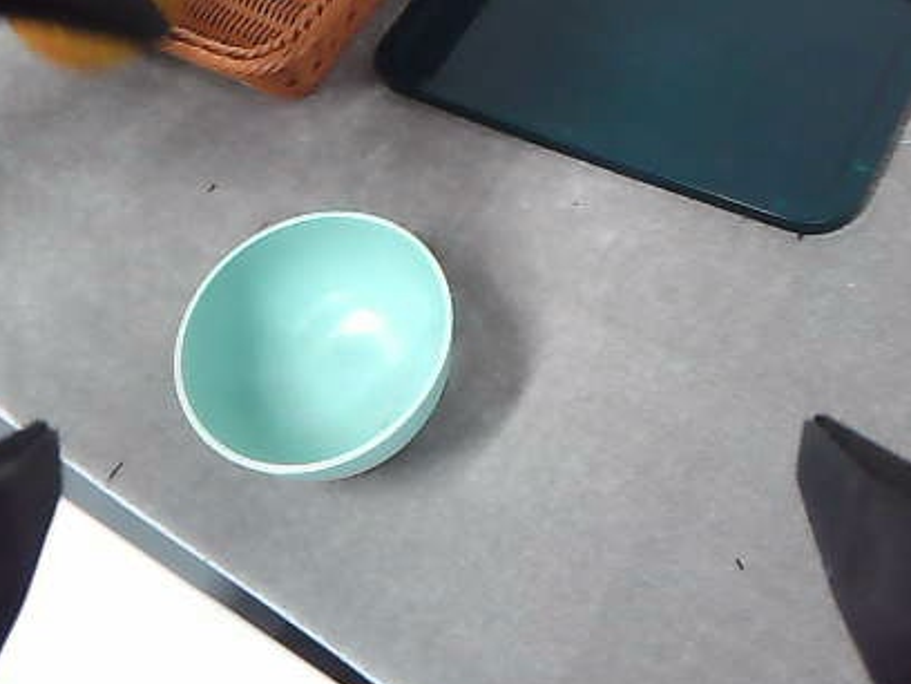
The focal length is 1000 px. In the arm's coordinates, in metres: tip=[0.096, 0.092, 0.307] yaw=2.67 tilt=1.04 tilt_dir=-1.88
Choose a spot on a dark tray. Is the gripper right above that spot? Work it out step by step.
Dark tray: at (662, 50)
Going straight down, the gripper lands: below the picture
Gap right in the picture ≈ 0.052 m
Gap up in the picture ≈ 0.336 m
Picture right, in the arm's axes = (cos(yaw), sin(yaw)) = (cos(2.67), sin(2.67)) = (-0.891, 0.454)
Picture up, in the arm's axes = (-sin(yaw), cos(yaw)) = (-0.454, -0.891)
Move = gap right · picture right + gap up · picture up = 0.052 · (-0.891, 0.454) + 0.336 · (-0.454, -0.891) = (-0.199, -0.276) m
Goal = tip + move = (0.096, 0.092) + (-0.199, -0.276) = (-0.103, -0.184) m
Length of the move = √((-0.199)² + (-0.276)²) = 0.340 m
Lined up (within 0.02 m)? 0.340 ≥ 0.02, so no
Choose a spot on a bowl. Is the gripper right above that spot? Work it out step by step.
Bowl: at (315, 343)
Going straight down, the gripper lands: below the picture
Gap right in the picture ≈ -0.126 m
Gap up in the picture ≈ 0.183 m
Picture right, in the arm's axes = (cos(yaw), sin(yaw)) = (cos(2.67), sin(2.67)) = (-0.891, 0.454)
Picture up, in the arm's axes = (-sin(yaw), cos(yaw)) = (-0.454, -0.891)
Move = gap right · picture right + gap up · picture up = -0.126 · (-0.891, 0.454) + 0.183 · (-0.454, -0.891) = (0.029, -0.220) m
Goal = tip + move = (0.096, 0.092) + (0.029, -0.220) = (0.125, -0.128) m
Length of the move = √(0.029² + (-0.220)²) = 0.222 m
Lined up (within 0.02 m)? 0.222 ≥ 0.02, so no
